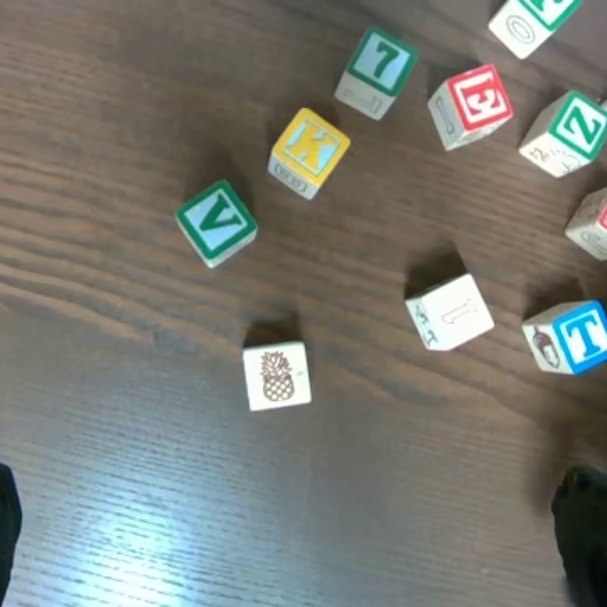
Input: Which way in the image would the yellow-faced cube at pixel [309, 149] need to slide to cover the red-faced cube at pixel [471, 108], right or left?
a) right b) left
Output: a
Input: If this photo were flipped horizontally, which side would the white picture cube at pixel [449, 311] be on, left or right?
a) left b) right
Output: a
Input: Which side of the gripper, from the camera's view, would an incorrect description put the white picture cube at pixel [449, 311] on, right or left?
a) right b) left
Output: b
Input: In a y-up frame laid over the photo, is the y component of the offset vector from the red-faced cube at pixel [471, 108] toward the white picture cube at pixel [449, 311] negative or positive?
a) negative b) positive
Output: a
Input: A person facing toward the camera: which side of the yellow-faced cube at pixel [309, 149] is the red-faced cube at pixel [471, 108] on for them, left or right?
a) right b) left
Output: b
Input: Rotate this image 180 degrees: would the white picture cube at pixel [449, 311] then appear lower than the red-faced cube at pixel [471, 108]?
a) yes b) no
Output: b
